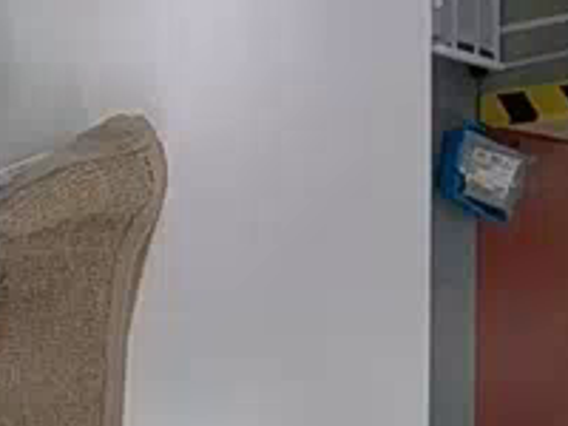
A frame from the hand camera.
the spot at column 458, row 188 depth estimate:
189.5 cm.
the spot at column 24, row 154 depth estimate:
22.7 cm.
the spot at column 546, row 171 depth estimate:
247.0 cm.
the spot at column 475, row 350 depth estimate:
211.0 cm.
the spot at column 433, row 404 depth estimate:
194.7 cm.
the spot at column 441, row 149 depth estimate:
193.4 cm.
